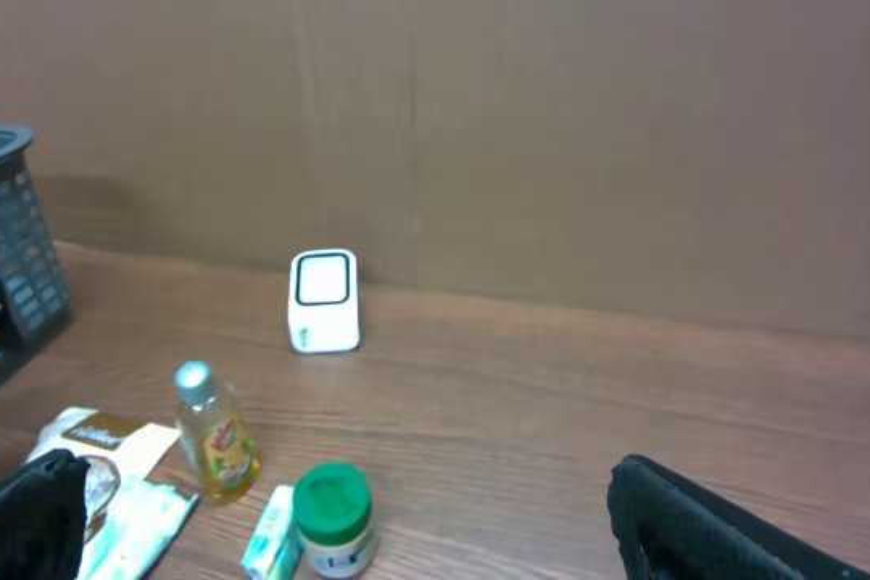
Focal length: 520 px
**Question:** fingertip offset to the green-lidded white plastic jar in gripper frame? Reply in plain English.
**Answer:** 2.7 centimeters to the left, 26.9 centimeters down and 26.0 centimeters forward, relative to the hand.

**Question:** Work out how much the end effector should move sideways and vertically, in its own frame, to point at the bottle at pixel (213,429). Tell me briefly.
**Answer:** Shift 13.6 centimeters to the left and 24.2 centimeters down.

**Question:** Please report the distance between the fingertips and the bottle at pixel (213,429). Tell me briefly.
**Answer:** Distance is 41.3 centimeters.

